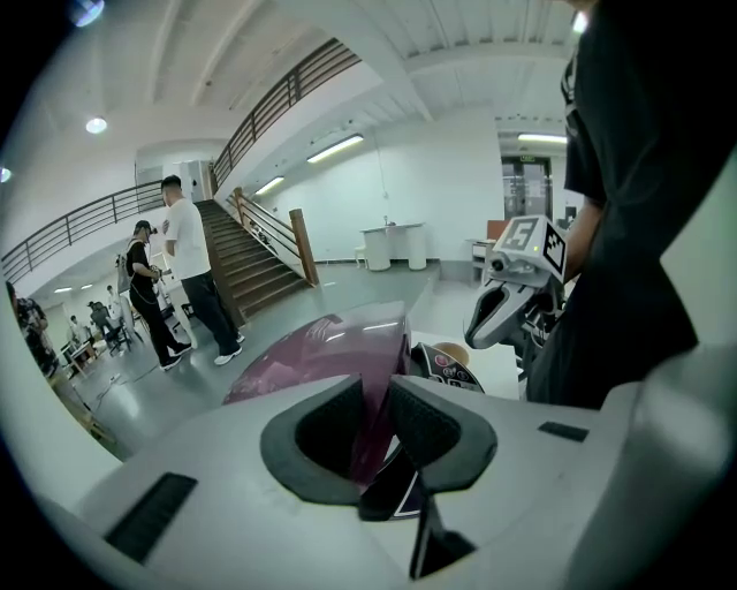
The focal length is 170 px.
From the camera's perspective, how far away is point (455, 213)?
2.52m

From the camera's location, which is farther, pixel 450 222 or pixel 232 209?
pixel 232 209

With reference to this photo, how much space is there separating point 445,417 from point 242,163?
15.355 feet

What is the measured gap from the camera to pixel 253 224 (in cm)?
339.2

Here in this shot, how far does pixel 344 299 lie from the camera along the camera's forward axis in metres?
2.24

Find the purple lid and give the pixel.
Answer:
(324, 358)

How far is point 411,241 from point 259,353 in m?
2.51

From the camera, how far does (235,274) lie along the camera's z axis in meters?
2.40

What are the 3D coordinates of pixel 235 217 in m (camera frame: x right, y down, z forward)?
(-3.447, -1.897, 3.490)

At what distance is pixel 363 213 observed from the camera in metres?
3.28

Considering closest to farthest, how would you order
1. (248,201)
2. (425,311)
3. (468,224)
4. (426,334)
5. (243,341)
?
(426,334)
(243,341)
(425,311)
(468,224)
(248,201)

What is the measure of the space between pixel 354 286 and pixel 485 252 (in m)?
1.97

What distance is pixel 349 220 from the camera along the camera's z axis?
11.432 ft

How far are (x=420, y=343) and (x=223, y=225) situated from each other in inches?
189.98

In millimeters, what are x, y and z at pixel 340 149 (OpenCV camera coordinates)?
(-648, -2877, 2865)

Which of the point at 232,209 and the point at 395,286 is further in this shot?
the point at 232,209

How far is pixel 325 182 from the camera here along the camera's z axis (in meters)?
3.35

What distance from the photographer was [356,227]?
3481mm
